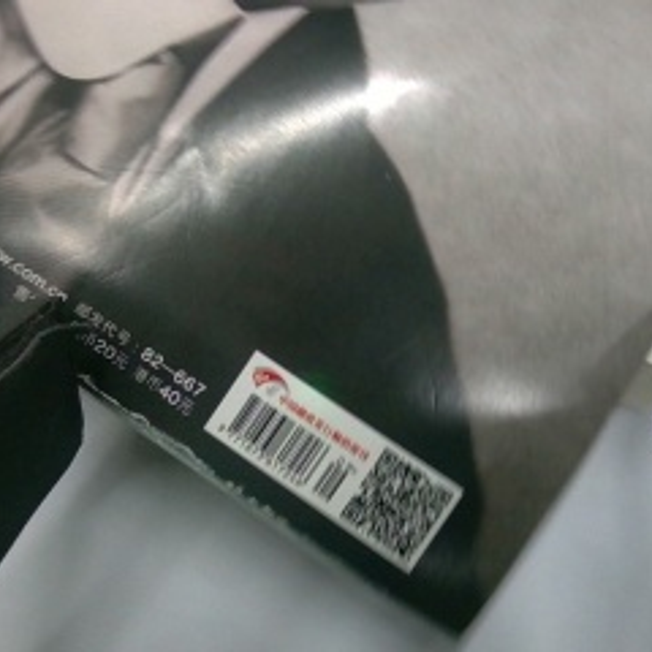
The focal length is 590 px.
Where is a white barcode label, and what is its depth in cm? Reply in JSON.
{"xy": [368, 484], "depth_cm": 8.4}
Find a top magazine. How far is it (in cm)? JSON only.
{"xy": [340, 202], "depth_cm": 9.1}
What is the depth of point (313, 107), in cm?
9.4
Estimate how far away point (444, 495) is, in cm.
8.4
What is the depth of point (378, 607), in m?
0.10
